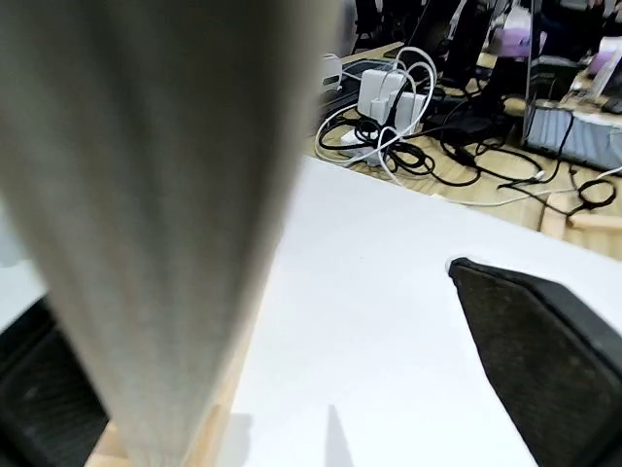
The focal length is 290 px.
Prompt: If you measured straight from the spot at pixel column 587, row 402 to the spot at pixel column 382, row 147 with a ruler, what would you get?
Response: 47.0 centimeters

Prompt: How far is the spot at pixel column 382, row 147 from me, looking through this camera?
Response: 47.2 centimeters

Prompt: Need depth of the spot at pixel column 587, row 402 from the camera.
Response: 4.8 centimeters

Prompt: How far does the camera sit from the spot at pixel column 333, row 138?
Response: 49.2 centimeters

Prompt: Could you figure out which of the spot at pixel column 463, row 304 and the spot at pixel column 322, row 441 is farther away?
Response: the spot at pixel column 322, row 441

